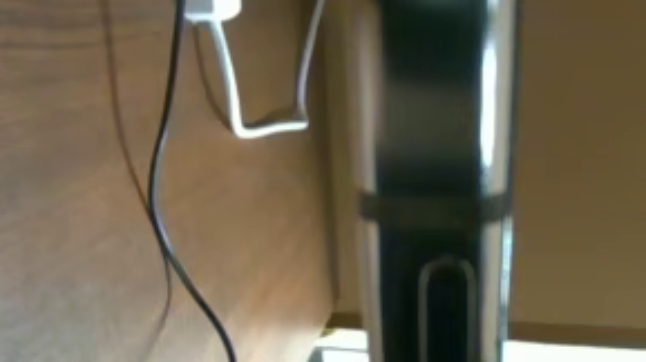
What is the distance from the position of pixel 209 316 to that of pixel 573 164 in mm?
496

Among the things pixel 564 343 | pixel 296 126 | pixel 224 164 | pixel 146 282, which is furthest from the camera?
pixel 564 343

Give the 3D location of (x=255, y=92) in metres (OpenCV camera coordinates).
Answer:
(-0.054, -0.075, 0.660)

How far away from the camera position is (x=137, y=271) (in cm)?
45.2

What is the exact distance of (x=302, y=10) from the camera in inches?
31.85

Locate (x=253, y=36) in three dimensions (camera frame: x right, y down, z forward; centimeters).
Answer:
(-5.5, -12.1, 65.6)

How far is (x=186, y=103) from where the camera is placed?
52.5cm

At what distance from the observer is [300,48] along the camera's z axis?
79.7 cm

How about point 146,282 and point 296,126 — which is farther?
point 296,126

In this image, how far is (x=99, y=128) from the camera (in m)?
0.42

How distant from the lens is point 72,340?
1.266ft

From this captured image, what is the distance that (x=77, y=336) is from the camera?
0.39 m

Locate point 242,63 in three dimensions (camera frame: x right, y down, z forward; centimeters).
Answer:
(-6.2, -9.5, 63.1)

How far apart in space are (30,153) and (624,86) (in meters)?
0.66

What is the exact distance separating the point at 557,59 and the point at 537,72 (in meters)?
0.03

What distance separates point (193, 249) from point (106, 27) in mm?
168

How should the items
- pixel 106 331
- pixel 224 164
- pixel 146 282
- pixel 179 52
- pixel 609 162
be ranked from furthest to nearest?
pixel 609 162 → pixel 224 164 → pixel 179 52 → pixel 146 282 → pixel 106 331

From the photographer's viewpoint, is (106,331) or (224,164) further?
(224,164)

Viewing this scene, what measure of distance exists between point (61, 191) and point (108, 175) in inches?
1.81

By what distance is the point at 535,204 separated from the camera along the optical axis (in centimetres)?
86.6

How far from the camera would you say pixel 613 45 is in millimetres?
795

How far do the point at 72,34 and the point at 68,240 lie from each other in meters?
0.10

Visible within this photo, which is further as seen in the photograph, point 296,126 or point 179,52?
point 296,126
